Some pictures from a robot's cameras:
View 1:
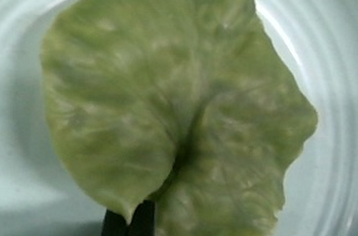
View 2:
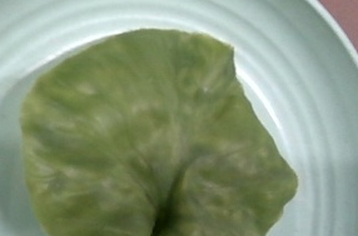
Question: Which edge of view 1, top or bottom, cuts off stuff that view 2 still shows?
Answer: top

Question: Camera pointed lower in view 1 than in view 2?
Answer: yes

